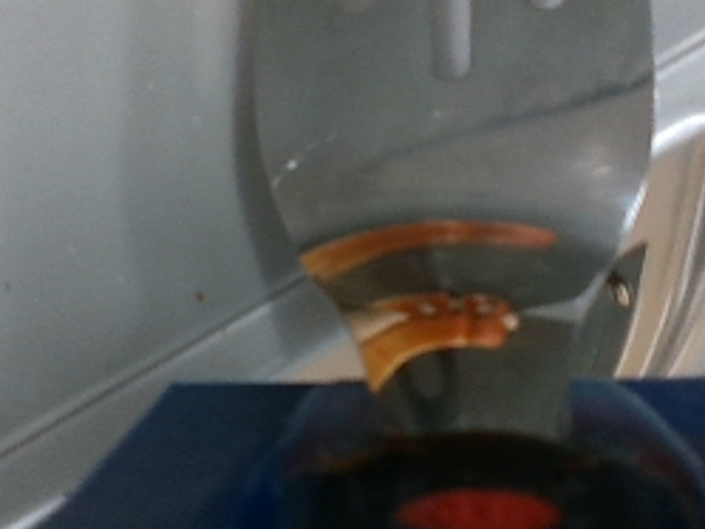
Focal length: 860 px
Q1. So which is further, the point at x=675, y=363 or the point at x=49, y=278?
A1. The point at x=675, y=363.

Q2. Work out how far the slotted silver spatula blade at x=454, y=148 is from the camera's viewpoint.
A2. 0.10 meters.

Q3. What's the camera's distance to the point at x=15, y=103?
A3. 0.12 meters.

